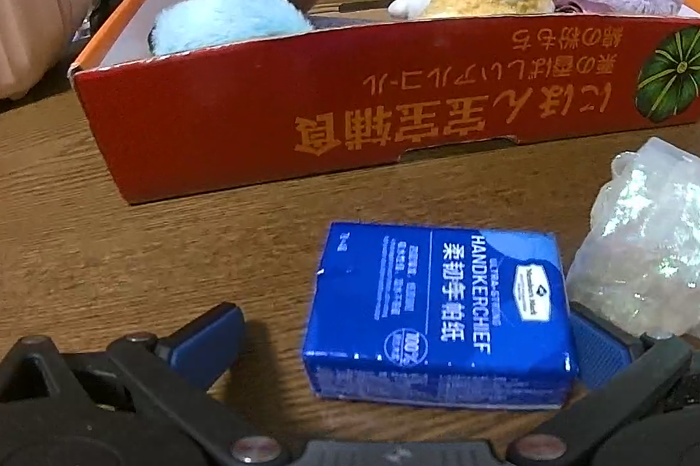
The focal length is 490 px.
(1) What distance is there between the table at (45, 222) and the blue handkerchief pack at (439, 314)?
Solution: 19.9 cm.
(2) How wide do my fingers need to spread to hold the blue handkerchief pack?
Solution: 7.0 cm.
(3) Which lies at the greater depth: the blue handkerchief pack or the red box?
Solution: The red box.
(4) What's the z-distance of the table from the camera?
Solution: 19.5 cm.
